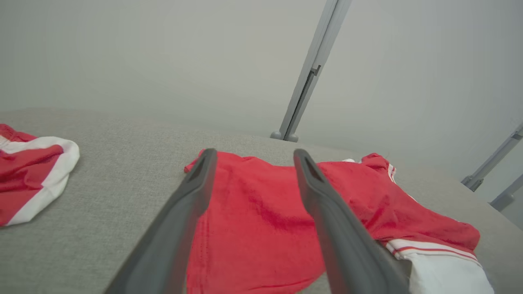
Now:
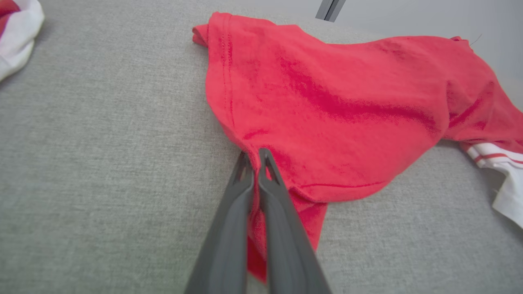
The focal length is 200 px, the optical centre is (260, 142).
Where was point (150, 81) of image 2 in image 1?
[151, 205]
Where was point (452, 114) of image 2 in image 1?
[363, 220]
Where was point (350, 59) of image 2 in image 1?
[290, 183]
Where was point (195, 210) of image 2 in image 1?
out of view
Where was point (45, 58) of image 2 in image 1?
[77, 188]
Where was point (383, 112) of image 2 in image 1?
[309, 224]
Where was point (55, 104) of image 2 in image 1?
[83, 226]
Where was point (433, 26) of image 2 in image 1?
[369, 132]
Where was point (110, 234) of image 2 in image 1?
out of view
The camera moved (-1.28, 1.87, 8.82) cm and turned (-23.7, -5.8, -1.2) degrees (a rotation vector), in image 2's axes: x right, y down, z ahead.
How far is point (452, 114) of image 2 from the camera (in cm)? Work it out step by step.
Match in image 1: (363, 220)
Lens distortion: too large to triangulate
Depth by eye ≈ 16.0 cm
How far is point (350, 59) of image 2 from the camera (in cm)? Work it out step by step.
Match in image 1: (290, 183)
Lens distortion: small
Without the rotation = (290, 183) rotated by (23.7, 5.8, 1.2) degrees = (311, 100)
Parallax in y = 100 − 59 = 41 px
Pixels from centre = 100 − 142 = -42 px
Depth = (focal length × move down − pixels from centre × move ahead) / parallax = (200 × 1.87 − (-42) × 8.82) / 41 = (374 − (-370.44)) / 41 = 744.44 / 41 = 18.2 cm
